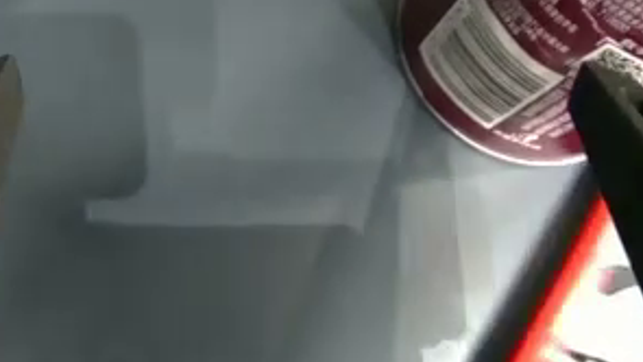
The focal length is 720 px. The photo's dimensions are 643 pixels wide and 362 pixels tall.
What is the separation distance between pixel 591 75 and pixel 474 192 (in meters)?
0.056

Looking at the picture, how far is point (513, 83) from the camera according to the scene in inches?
5.95

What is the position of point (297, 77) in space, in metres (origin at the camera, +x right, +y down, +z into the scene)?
(-0.006, -0.026, 0.178)

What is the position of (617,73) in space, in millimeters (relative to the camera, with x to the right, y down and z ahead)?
(51, -19, 128)

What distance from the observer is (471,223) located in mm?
178

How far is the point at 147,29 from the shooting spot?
17.5 cm

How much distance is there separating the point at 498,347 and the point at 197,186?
7.9 cm

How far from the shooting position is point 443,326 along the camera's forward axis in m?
0.172

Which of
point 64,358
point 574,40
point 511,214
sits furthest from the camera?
point 511,214

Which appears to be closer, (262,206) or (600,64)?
(600,64)

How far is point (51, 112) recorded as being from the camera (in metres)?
0.166

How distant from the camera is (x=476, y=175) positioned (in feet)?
0.592

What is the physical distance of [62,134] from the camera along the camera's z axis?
0.166m

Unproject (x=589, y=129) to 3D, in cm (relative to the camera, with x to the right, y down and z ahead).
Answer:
(4.6, -0.9, 12.9)

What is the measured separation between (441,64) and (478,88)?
0.011 metres

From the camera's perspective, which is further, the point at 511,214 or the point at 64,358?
the point at 511,214

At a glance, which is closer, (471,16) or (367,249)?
(471,16)

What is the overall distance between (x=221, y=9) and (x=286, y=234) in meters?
0.060

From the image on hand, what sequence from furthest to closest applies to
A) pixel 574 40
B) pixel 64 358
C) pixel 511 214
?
pixel 511 214 → pixel 64 358 → pixel 574 40

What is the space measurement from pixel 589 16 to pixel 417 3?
0.054m

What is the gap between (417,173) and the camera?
0.584 feet

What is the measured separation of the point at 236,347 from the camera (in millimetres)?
162
